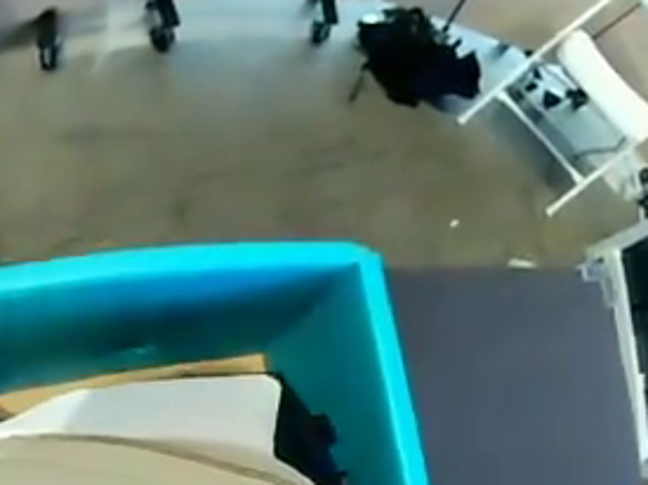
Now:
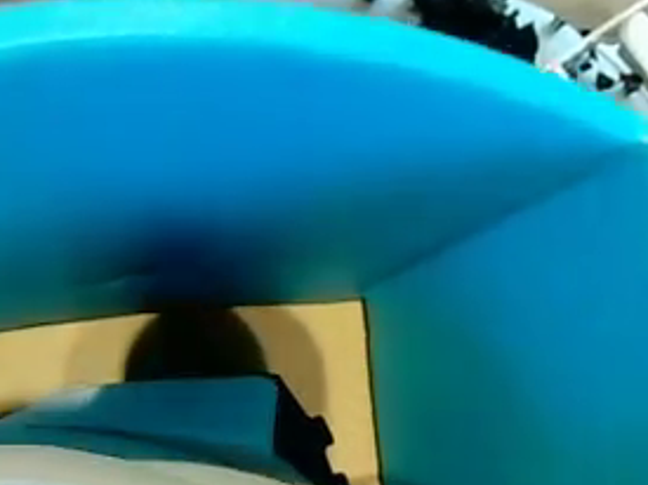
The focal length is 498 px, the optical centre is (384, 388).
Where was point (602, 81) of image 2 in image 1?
[548, 99]
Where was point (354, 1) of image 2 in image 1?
[302, 44]
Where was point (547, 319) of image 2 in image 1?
[333, 367]
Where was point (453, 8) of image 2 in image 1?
[395, 44]
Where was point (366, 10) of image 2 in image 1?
[311, 56]
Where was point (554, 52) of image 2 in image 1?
[499, 77]
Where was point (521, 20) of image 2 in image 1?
[463, 49]
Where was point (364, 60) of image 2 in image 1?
[179, 272]
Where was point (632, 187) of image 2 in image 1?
[353, 290]
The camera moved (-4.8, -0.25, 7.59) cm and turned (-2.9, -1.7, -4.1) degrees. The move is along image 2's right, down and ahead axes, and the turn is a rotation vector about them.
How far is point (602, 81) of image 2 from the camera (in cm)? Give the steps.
Same point in image 1: (548, 99)
Lens distortion: too large to triangulate
Depth by eye: about 151.6 cm
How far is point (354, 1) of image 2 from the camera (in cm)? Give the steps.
Same point in image 1: (302, 44)
Lens distortion: too large to triangulate
Depth by eye: about 109.0 cm
